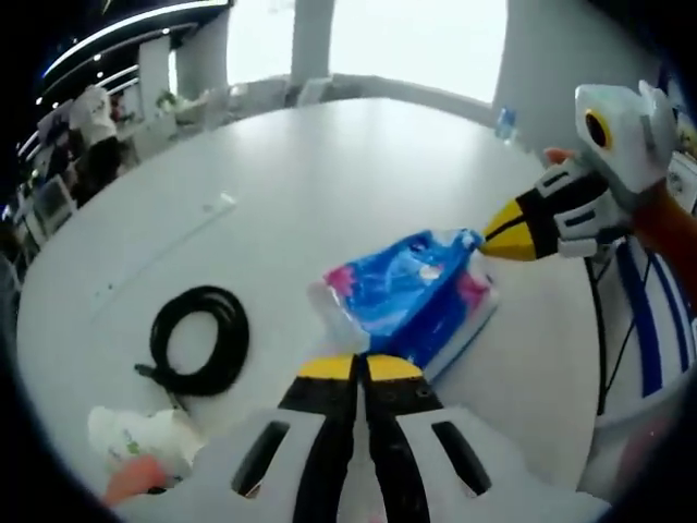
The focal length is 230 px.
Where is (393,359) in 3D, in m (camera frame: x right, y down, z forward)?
(0.016, 0.046, 0.096)

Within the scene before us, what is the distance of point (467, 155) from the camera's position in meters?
0.596

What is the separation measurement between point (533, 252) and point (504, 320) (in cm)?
11.0

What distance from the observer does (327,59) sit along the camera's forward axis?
185.7cm

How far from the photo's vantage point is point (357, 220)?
30.0 centimetres

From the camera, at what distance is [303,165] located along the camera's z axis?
0.416m

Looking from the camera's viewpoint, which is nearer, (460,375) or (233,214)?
(460,375)

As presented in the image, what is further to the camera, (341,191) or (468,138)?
(468,138)

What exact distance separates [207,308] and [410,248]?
191 millimetres

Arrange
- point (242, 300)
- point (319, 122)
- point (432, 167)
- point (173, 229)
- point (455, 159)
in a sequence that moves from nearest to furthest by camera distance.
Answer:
1. point (242, 300)
2. point (173, 229)
3. point (432, 167)
4. point (455, 159)
5. point (319, 122)

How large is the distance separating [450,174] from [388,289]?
408 millimetres

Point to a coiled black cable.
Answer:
(198, 338)

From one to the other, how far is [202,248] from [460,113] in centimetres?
212.5

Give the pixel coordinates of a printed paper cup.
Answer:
(136, 437)

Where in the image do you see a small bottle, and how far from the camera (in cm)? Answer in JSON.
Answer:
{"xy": [503, 122], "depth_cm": 95.2}

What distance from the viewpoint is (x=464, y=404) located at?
14.4cm

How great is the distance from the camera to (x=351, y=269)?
0.159 metres

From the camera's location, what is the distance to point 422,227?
303mm

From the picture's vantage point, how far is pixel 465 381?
0.520 feet

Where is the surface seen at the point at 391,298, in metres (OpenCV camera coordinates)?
(0.021, 0.025, 0.138)
